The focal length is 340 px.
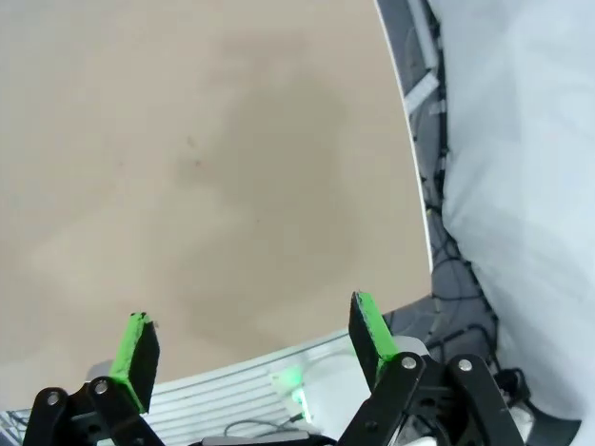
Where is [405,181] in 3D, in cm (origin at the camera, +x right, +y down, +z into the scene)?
(12.3, -4.8, 38.1)

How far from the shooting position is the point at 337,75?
0.331 metres

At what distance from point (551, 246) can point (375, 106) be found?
3.035 feet

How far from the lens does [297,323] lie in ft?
1.437

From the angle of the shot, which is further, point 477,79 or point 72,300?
point 477,79

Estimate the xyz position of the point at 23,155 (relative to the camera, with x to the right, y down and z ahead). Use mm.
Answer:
(-339, -86, 323)

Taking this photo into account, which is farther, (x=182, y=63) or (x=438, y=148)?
(x=438, y=148)

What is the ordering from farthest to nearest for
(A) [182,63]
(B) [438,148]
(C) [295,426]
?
(B) [438,148] > (C) [295,426] > (A) [182,63]

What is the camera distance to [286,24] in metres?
0.307

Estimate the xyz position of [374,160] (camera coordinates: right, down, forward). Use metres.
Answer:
(0.085, -0.069, 0.369)

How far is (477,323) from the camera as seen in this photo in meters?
1.597

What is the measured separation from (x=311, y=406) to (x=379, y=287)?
327mm

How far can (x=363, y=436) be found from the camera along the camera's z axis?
2.83 inches

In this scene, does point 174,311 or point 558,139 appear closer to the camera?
point 174,311

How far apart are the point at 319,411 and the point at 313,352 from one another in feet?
0.385

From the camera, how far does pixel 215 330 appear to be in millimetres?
431

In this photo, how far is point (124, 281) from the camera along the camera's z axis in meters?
0.394

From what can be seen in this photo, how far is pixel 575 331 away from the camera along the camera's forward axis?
82.4 centimetres

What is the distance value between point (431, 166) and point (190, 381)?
1210 millimetres

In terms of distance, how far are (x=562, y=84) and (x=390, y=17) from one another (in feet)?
2.354

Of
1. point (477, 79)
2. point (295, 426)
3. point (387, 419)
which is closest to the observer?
point (387, 419)

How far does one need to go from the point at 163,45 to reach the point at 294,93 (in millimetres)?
148

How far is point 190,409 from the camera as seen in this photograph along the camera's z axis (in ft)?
2.158
